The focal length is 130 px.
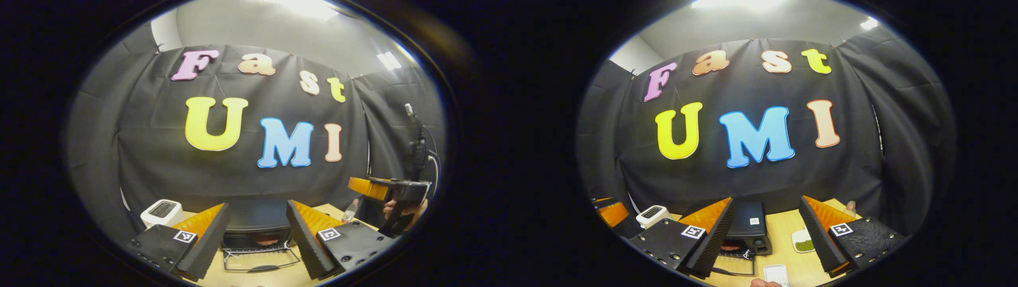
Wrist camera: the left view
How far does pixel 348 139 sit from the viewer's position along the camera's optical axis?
2.811 ft

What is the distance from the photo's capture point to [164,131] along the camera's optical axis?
23.08 inches

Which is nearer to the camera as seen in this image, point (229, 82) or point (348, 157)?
point (229, 82)

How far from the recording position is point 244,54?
698 mm

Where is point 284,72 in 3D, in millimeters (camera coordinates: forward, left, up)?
(751, -204, 597)

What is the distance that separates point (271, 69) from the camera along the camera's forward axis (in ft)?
2.407

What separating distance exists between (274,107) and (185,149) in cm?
57.9

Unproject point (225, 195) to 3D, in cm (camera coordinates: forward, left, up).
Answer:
(65.6, 16.9, -32.3)

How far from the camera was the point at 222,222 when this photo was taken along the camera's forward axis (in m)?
0.111

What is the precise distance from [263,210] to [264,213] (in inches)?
0.99

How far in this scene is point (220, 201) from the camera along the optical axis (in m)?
0.648

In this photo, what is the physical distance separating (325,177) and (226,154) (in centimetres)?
69.8

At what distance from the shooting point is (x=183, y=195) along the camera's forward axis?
0.609 meters

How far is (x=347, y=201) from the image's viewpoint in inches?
33.07

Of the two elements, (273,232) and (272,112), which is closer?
(273,232)

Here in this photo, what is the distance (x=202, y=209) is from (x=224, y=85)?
86.5 cm

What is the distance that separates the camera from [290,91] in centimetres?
75.5

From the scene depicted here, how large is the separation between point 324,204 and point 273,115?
0.852 m

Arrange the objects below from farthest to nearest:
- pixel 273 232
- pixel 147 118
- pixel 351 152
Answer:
pixel 351 152
pixel 147 118
pixel 273 232

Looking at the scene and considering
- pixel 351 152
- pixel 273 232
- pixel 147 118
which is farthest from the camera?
pixel 351 152

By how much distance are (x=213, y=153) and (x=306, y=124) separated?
23.68 inches

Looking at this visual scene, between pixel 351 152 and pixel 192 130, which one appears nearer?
pixel 192 130

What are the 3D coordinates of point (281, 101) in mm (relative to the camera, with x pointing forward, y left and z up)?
(740, -161, 311)
